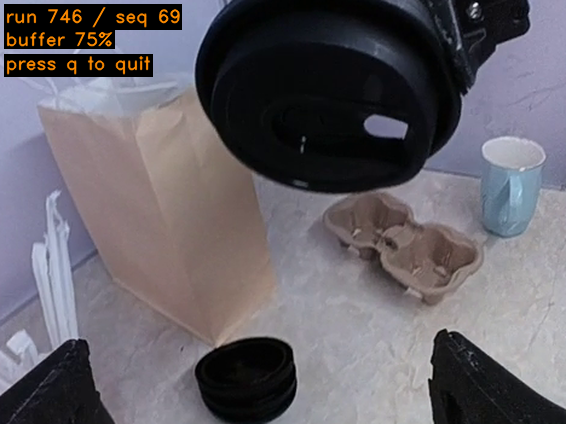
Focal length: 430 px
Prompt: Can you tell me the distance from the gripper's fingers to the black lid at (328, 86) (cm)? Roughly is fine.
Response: 7 cm

